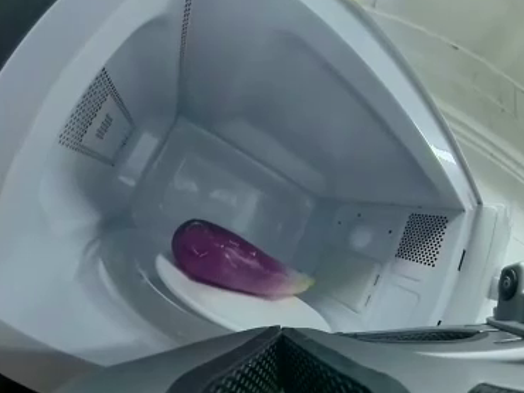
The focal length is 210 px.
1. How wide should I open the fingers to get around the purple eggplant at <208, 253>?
About 4.0 cm across.
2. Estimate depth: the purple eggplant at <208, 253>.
I'd estimate 14.8 cm.
